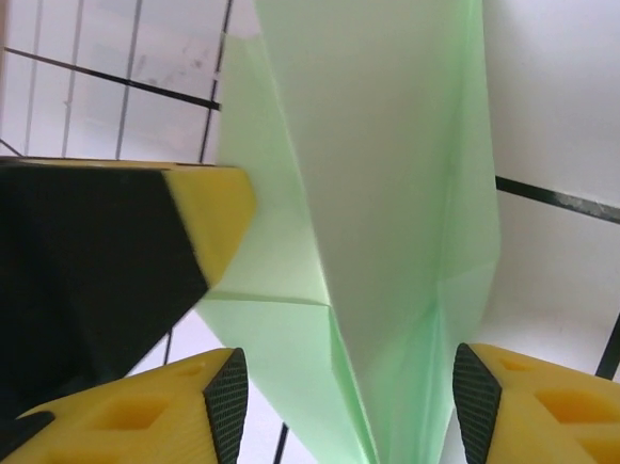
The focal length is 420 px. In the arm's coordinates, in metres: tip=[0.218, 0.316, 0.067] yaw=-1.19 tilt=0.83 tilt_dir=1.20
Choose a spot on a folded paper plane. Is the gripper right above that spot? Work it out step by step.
Folded paper plane: pixel (384, 197)
Where the gripper would land: (457, 325)
Offset right in the picture ≈ -0.017 m
Offset up in the picture ≈ 0.042 m
Picture right, in the arm's axes = (cos(yaw), sin(yaw)) = (cos(-1.19), sin(-1.19)) = (0.372, -0.928)
Picture up, in the arm's axes = (-sin(yaw), cos(yaw)) = (0.928, 0.372)
Move = offset right × picture right + offset up × picture up = -0.017 × (0.372, -0.928) + 0.042 × (0.928, 0.372) = (0.033, 0.031) m
Target = tip + move = (0.218, 0.316) + (0.033, 0.031) = (0.251, 0.347) m
Distance to move = √(0.033² + 0.031²) = 0.045 m
Lined up (within 0.02 m)? 0.045 ≥ 0.02, so no
